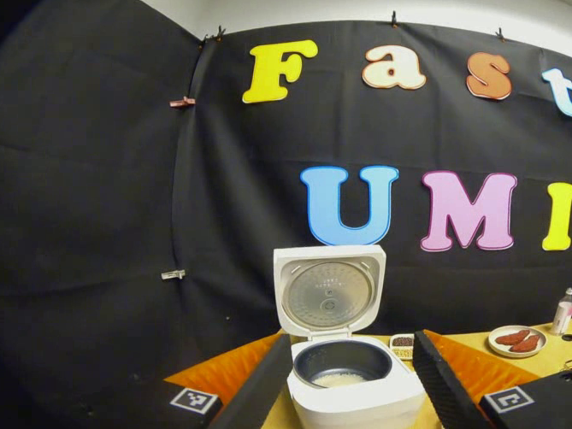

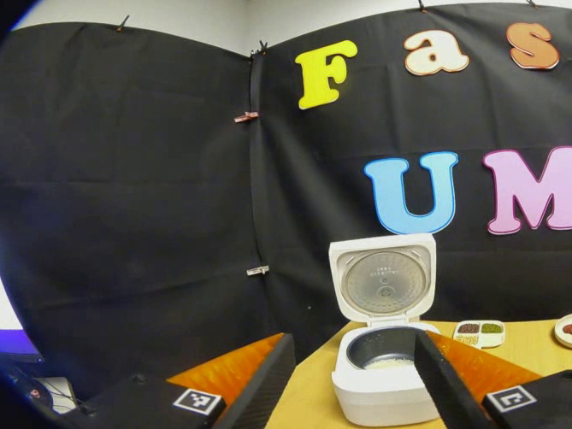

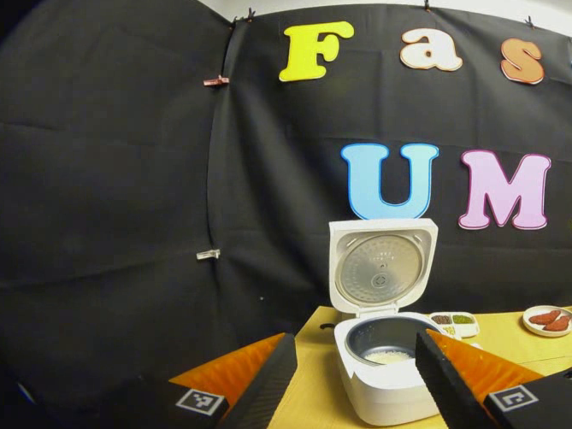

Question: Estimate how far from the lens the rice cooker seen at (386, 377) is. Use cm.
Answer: 32.1 centimetres

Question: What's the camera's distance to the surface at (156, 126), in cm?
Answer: 78.6 centimetres

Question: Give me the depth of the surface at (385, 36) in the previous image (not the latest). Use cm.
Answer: 80.5 centimetres

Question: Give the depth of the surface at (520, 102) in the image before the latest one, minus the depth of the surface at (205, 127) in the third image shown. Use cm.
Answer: -41.8 centimetres

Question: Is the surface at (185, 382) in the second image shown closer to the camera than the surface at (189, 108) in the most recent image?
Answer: Yes

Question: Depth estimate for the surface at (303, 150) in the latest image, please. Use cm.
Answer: 94.9 centimetres

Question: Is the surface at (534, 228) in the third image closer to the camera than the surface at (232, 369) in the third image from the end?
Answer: No

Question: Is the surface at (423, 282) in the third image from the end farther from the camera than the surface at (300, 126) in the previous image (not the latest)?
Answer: No

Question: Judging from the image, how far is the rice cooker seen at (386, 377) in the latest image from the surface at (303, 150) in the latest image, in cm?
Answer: 82.9 centimetres

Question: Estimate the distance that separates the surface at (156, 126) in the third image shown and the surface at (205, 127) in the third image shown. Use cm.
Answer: 23.8 centimetres

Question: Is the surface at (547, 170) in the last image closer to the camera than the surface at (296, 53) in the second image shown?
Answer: Yes

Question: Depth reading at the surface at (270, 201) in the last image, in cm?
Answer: 100.8 centimetres

